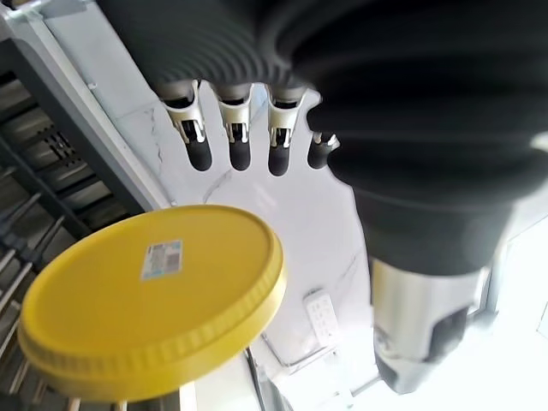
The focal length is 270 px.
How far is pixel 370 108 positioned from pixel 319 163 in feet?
0.388

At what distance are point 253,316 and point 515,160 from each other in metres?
0.133

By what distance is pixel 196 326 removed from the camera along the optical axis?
0.463 feet

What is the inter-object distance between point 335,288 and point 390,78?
0.798 metres

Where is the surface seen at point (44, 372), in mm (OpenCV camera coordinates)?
(-115, 75, 132)

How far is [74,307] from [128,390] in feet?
0.225

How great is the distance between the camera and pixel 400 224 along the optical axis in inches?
2.51

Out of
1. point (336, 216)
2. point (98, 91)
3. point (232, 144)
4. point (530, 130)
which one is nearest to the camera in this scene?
point (530, 130)

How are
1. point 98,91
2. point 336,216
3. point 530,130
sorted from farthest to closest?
point 336,216, point 98,91, point 530,130

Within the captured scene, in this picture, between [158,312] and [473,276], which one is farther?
[158,312]

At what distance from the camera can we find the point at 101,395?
12.8cm

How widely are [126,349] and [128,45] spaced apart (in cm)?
13.1

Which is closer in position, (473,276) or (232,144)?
(473,276)

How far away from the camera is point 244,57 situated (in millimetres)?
67

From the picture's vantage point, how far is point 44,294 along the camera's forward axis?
0.569ft

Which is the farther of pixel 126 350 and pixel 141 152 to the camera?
pixel 141 152

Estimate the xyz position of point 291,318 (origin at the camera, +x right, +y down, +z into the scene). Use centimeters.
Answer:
(4.1, 28.5, 79.2)

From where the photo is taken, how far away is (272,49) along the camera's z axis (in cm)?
6.3

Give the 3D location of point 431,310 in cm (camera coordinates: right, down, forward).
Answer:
(3.9, 2.2, 6.8)

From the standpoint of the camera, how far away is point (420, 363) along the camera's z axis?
77mm

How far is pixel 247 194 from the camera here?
0.588 meters

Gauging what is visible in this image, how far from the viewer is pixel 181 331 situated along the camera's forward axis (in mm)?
141

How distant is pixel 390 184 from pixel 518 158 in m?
0.023
